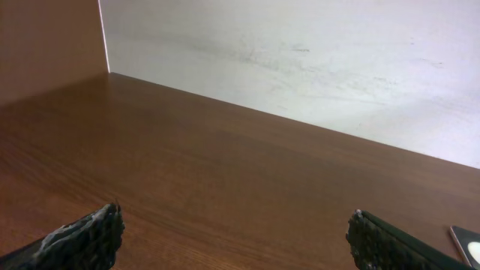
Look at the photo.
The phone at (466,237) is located 17 in from the end effector's fingertips.
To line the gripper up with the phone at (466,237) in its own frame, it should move 13 in to the right and 8 in down.
